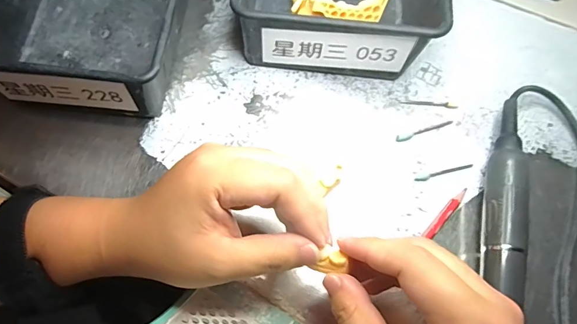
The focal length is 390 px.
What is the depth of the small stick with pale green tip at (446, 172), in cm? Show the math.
Edges: (414, 180), (472, 166)
Actual size ~ 4.7 cm
Size in pixels = sqrt((472 - 414)**2 + (180 - 166)**2) = 60 px
Depth = focal length * actual size / size in pixels = 390 * 4.7 / 60 = 30.6 cm
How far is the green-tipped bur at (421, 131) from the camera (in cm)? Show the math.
Edges: (395, 140), (452, 123)
Actual size ~ 4.8 cm
Size in pixels = sqrt((452 - 395)**2 + (140 - 123)**2) = 59 px
Depth = focal length * actual size / size in pixels = 390 * 4.8 / 59 = 31.7 cm
